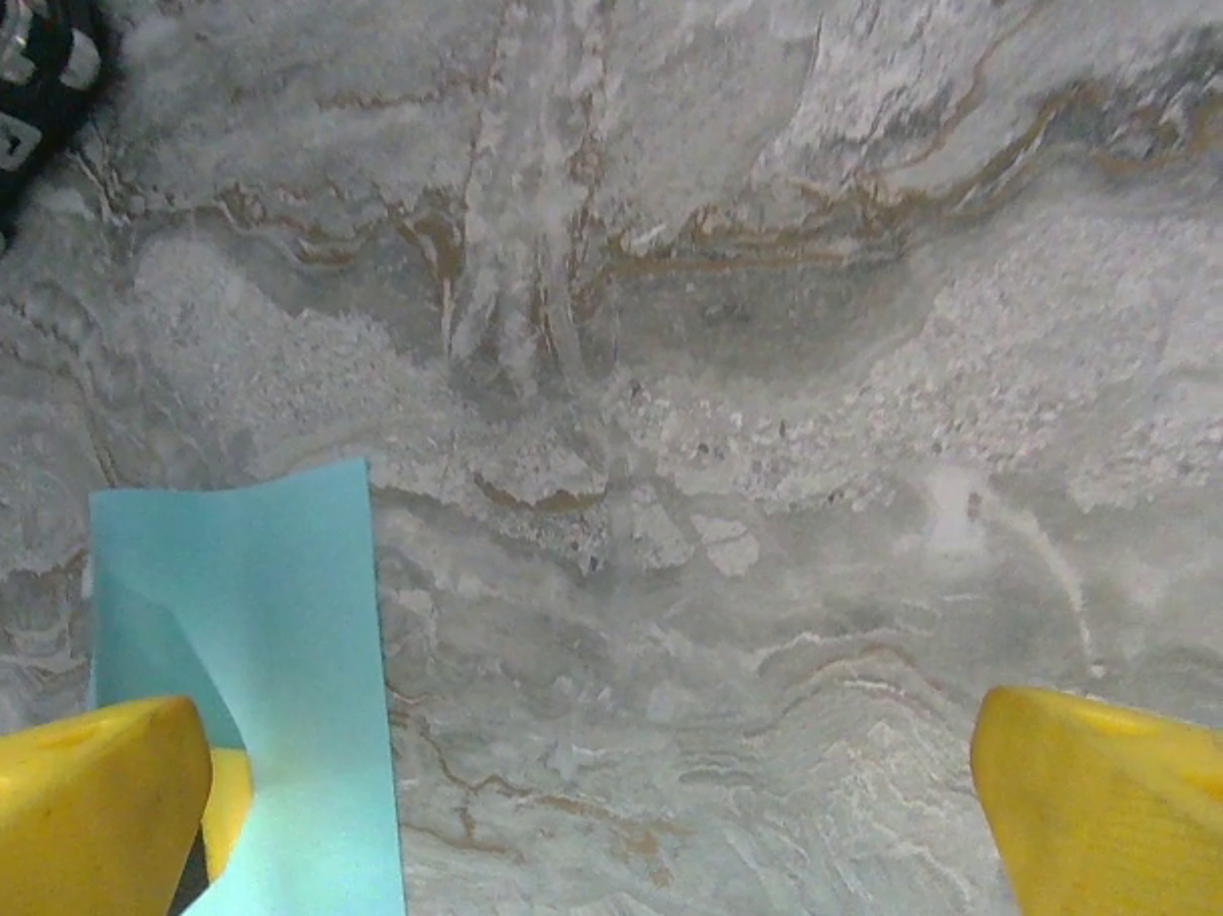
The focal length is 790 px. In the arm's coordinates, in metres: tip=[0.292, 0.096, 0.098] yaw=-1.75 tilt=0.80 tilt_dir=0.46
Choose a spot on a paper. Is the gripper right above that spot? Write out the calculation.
Paper: at (233, 595)
Going straight down, the gripper lands at: (800, 657)
Gap right in the image ≈ -0.186 m
Gap up in the image ≈ 0.013 m
Image right, in the arm's axes = (cos(yaw), sin(yaw)) = (cos(-1.75), sin(-1.75)) = (-0.178, -0.984)
Image up, in the arm's axes = (-sin(yaw), cos(yaw)) = (0.984, -0.178)
Move = gap right × image right + gap up × image up = -0.186 × (-0.178, -0.984) + 0.013 × (0.984, -0.178) = (0.046, 0.181) m
Goal = tip + move = (0.292, 0.096) + (0.046, 0.181) = (0.338, 0.277) m
Length of the move = √(0.046² + 0.181²) = 0.187 m
Lined up (within 0.02 m)? 0.187 ≥ 0.02, so no
